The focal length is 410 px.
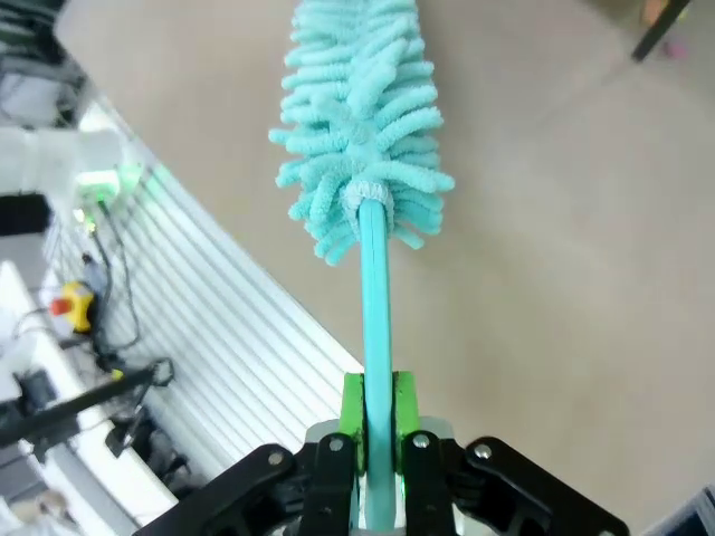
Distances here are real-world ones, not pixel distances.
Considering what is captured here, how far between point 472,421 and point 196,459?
23.62 inches

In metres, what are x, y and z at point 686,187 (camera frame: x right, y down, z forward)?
(0.279, -0.075, 0.242)

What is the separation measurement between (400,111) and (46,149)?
59.0 cm

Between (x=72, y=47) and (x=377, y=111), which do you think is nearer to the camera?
(x=377, y=111)

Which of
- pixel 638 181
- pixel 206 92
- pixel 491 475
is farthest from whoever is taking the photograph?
pixel 206 92

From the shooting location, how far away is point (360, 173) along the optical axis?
0.475ft

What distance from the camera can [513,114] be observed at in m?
0.299

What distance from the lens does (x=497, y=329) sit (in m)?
0.338

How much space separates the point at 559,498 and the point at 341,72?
16.3 cm

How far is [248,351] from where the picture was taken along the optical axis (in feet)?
2.071

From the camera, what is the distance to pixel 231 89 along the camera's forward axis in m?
0.414

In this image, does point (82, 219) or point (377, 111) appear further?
point (82, 219)

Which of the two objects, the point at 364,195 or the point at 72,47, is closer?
the point at 364,195

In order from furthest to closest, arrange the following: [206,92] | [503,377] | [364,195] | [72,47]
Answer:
[72,47] → [206,92] → [503,377] → [364,195]

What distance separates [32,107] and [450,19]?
230.5 centimetres

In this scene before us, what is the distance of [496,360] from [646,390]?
14.8 cm

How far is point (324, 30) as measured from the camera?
0.159 m

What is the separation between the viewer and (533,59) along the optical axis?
281mm

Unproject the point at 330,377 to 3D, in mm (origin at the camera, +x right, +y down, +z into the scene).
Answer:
(-22, 142, 574)

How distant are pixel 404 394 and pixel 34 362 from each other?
887mm

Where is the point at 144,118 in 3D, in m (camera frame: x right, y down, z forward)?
(-0.274, -0.219, 0.483)

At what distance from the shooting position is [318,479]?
3.39 inches

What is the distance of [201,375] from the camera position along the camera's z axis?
2.234 ft
